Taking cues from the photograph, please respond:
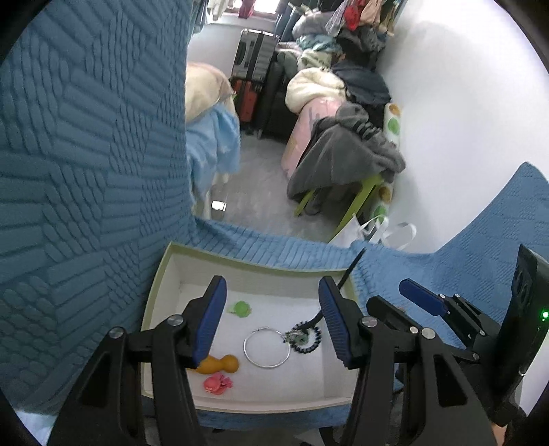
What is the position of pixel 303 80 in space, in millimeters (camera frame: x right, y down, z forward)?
(194, -883, 1042)

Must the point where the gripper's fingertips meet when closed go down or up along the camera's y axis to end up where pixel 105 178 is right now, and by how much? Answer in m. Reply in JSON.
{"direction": "up", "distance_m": 0.070}

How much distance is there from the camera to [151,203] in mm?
200

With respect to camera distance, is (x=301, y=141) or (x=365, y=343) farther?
(x=301, y=141)

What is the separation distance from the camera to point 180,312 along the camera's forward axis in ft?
0.893

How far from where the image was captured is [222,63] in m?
1.510

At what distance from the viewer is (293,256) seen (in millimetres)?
401

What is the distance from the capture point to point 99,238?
0.116 meters

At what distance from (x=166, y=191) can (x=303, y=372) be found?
12.39 inches

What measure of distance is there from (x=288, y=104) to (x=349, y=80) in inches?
16.14

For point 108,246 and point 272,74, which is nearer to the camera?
point 108,246

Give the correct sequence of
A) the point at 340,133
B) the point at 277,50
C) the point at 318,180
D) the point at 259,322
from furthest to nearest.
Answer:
the point at 277,50
the point at 318,180
the point at 340,133
the point at 259,322

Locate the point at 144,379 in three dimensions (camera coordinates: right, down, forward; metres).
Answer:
(-0.121, 0.145, 0.134)

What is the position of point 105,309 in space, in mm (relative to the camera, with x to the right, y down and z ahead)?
(-130, 64, 117)

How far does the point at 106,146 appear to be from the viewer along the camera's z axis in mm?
109

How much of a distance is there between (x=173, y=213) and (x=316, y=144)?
763 millimetres

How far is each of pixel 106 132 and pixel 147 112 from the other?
6.0cm

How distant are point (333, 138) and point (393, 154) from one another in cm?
25.8

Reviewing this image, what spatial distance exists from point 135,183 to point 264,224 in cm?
85.1

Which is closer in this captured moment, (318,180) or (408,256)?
(408,256)

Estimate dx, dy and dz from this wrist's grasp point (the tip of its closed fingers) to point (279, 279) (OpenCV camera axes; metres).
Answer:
(0.011, 0.034, 0.140)

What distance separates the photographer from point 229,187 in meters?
1.110

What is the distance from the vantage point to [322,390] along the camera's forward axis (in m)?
0.240

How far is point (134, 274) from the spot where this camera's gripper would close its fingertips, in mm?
140

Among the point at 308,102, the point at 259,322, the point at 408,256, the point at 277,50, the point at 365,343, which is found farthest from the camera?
the point at 277,50

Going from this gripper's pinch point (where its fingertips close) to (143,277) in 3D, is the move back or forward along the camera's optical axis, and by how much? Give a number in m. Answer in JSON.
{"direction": "forward", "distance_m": 0.058}

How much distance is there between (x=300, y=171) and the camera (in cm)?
95.7
